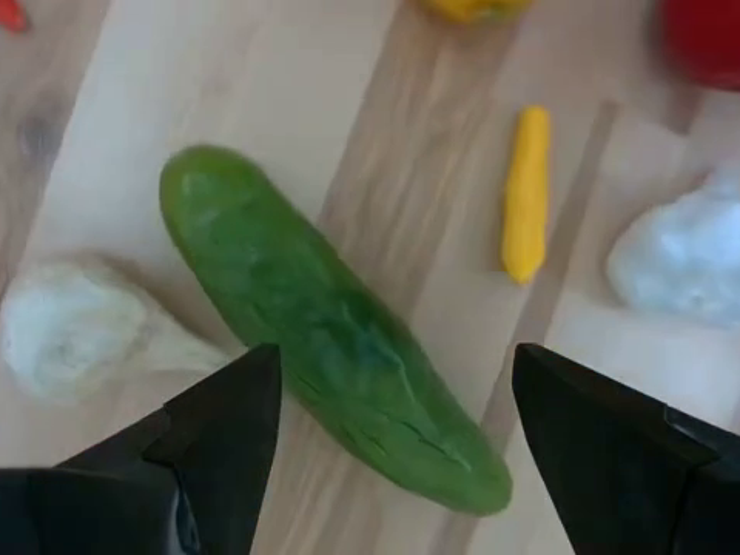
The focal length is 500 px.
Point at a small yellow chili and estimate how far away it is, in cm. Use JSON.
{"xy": [523, 195], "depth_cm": 18.4}
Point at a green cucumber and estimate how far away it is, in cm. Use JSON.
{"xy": [322, 333], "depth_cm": 14.7}
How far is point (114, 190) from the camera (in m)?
0.166
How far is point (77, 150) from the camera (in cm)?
16.2
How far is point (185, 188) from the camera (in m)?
0.144
